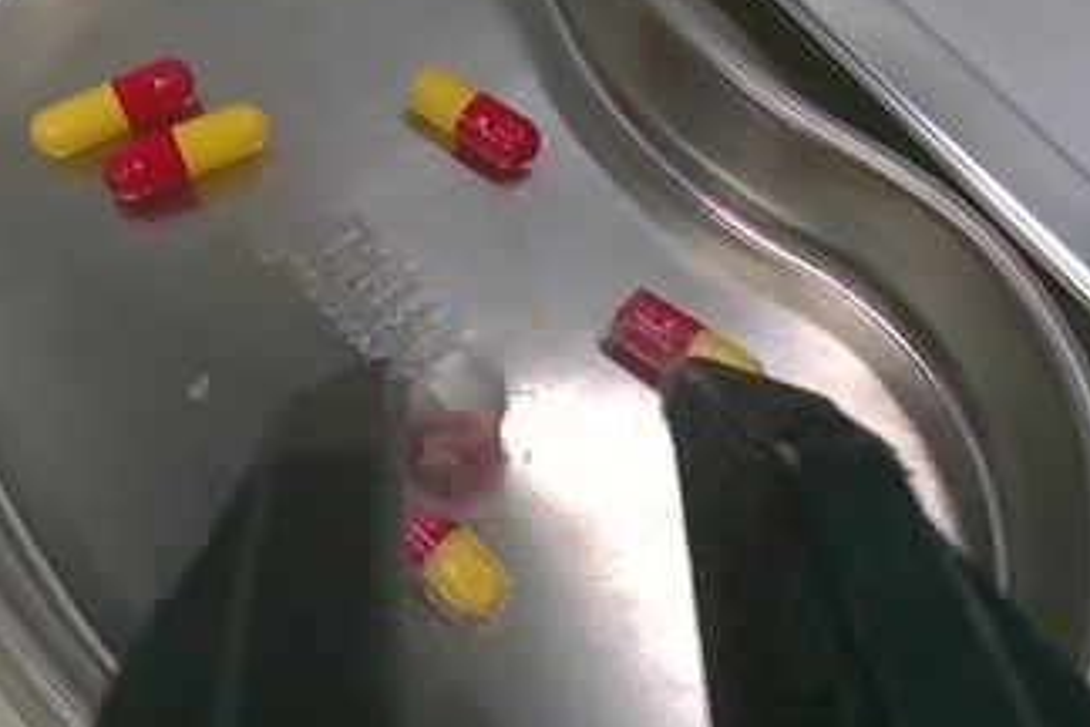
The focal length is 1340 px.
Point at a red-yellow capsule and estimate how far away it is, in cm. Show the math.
Location: (486, 132)
Opposite edges: (414, 84), (532, 163)
Size in pixels = √((532 - 414)² + (163 - 84)²) = 142 px
True size ≈ 2.0 cm
Distance from the camera = focal length × true size / size in pixels = 1340 × 2.0 / 142 = 18.9 cm
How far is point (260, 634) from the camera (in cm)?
6.8
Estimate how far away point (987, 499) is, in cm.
15.4
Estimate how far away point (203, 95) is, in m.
0.18
